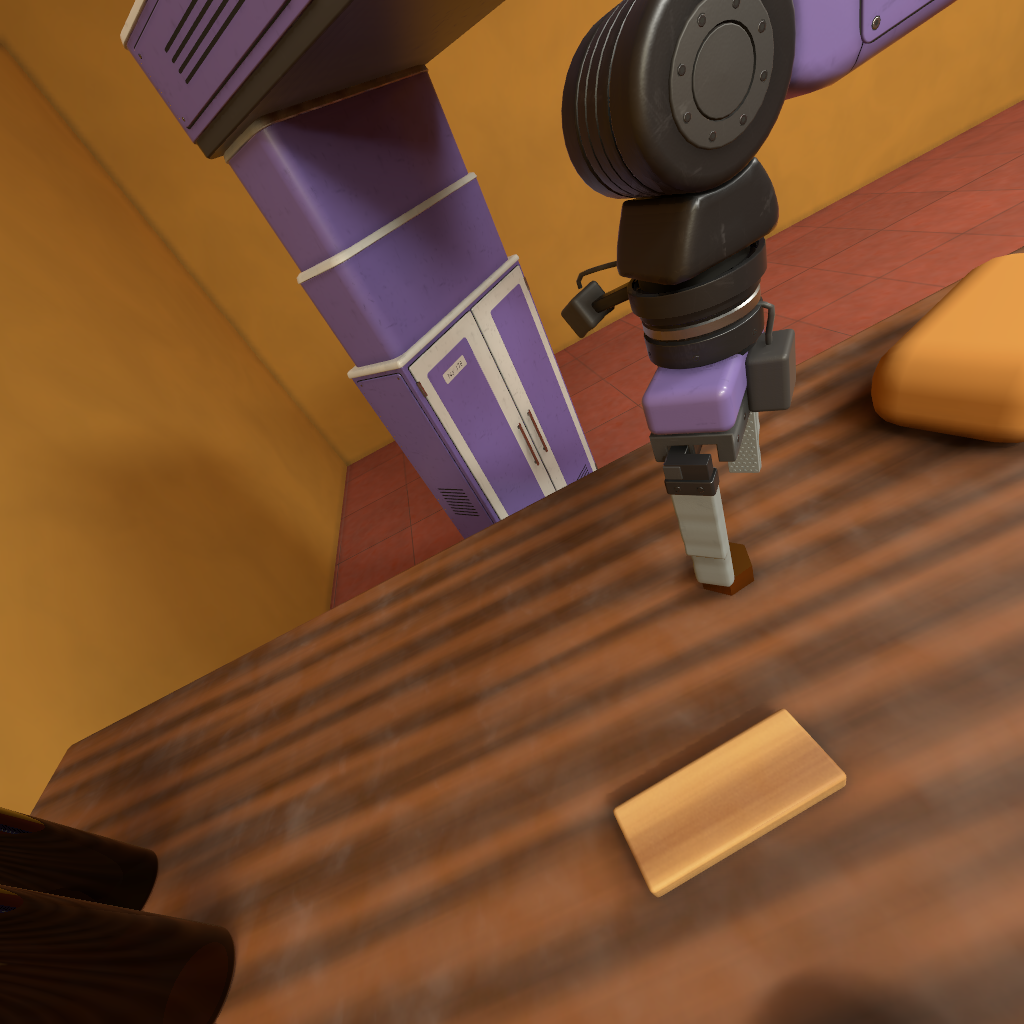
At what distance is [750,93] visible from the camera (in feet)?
0.57

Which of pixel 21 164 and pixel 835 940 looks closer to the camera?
pixel 835 940

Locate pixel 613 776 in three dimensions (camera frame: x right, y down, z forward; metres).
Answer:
(0.077, 0.201, 0.340)

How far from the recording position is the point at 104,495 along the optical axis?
1.23 metres

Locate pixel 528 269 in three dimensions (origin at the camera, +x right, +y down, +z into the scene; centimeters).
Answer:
(10.0, -147.0, 271.1)

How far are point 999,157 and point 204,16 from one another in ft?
12.60

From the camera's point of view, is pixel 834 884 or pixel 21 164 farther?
pixel 21 164

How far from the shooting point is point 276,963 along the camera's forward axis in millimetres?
343

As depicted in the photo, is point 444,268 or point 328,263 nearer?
point 328,263

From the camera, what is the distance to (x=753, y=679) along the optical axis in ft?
1.14

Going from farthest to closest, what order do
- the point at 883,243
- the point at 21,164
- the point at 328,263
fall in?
1. the point at 883,243
2. the point at 21,164
3. the point at 328,263

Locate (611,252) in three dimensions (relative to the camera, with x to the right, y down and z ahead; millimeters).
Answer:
(617, -1608, 2772)

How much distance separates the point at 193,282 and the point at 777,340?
2964 mm

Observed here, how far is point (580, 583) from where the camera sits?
0.49 m

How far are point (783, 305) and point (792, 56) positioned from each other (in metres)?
2.61

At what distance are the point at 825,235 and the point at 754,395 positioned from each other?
10.907 ft

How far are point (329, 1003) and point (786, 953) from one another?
0.30 meters

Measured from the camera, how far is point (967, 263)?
75.11 inches

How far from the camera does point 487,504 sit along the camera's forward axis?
3.493ft

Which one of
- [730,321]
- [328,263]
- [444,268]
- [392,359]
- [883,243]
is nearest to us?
[730,321]

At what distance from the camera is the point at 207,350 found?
2.12 m

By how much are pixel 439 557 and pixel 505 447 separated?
1.748ft

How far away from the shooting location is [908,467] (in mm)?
424
